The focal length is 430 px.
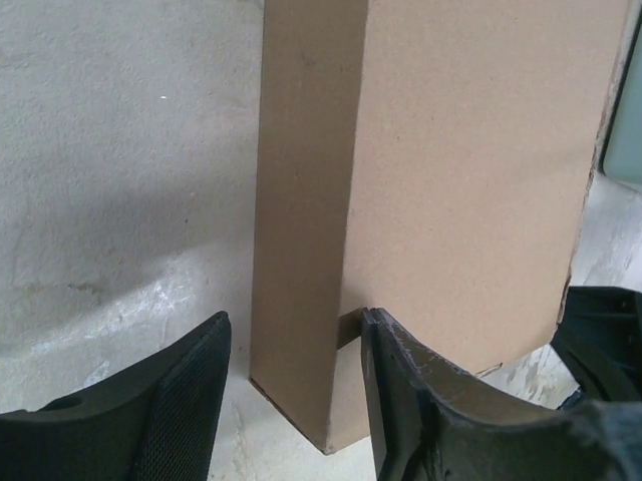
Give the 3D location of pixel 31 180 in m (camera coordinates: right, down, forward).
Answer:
(-0.089, -0.018, 0.132)

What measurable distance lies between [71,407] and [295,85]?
0.120m

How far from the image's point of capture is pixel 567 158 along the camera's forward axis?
216mm

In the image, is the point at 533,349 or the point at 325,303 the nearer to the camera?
the point at 325,303

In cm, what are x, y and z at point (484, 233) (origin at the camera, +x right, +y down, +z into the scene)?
(7.0, -0.3, 18.5)

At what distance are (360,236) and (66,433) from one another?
0.102 m

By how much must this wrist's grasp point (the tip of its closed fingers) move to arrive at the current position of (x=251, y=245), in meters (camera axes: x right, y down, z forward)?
(-0.023, -0.024, 0.039)

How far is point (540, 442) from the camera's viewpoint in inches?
1.70

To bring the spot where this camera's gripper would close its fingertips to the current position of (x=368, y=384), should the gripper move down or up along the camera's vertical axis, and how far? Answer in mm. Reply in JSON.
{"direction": "down", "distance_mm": 22}

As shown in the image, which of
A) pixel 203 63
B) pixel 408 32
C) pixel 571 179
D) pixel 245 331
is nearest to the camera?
pixel 408 32

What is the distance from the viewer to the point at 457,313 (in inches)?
7.34

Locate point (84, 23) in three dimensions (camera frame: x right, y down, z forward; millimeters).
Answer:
(-72, -66, 132)

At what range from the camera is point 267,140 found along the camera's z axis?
0.170 m

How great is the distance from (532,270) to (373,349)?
5.18 inches

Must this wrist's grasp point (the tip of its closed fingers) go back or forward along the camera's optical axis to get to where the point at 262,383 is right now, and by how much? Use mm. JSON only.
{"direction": "forward", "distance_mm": 44}

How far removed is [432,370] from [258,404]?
14.3cm

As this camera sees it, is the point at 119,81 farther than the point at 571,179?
No

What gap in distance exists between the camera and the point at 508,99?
0.174 m

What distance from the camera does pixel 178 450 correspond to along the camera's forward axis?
0.093 meters

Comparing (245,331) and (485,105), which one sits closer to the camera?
(485,105)

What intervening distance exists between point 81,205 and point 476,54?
0.148 m

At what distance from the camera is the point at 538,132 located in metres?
0.193

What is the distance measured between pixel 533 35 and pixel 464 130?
5.5 centimetres

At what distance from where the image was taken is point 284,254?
0.542ft

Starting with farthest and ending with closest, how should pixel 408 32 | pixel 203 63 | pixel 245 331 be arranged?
pixel 245 331 > pixel 203 63 > pixel 408 32

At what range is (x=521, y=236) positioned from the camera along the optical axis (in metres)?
0.205

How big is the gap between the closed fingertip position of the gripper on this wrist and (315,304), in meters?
0.007
